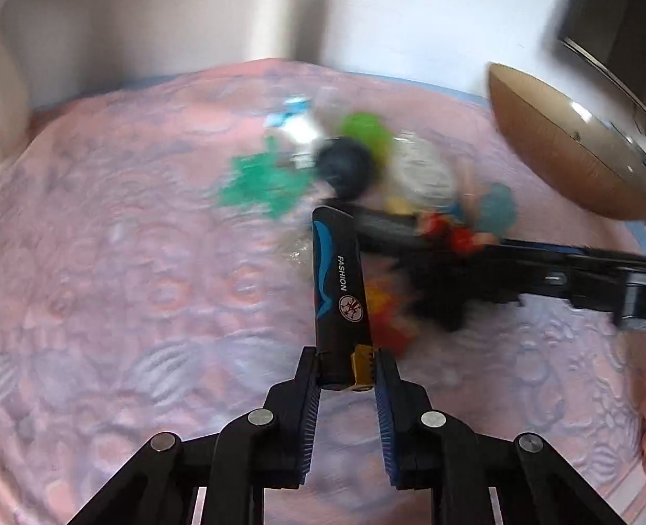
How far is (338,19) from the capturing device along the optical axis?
12.21 inches

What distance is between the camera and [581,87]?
410 millimetres

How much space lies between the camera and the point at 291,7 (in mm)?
286

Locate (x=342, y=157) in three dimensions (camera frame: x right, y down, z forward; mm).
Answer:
(10, -58, 170)

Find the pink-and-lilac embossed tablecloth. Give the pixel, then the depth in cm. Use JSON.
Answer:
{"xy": [103, 291], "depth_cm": 12.9}

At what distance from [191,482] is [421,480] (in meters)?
0.06

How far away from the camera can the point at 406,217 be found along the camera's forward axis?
6.83 inches

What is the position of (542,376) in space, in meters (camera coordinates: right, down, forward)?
(0.116, 0.060, 0.134)

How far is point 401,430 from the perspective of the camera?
0.07m

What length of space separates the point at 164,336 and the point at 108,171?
0.443 ft

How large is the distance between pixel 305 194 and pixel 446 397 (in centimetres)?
13.3

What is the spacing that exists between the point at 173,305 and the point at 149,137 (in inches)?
5.88

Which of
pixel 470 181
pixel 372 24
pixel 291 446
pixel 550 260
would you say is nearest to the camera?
pixel 291 446

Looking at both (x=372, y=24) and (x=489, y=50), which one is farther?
(x=489, y=50)

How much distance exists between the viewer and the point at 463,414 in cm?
11.9

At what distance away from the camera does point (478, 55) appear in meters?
0.37

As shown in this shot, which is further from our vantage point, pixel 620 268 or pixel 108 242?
pixel 108 242

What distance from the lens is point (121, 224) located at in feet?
0.51
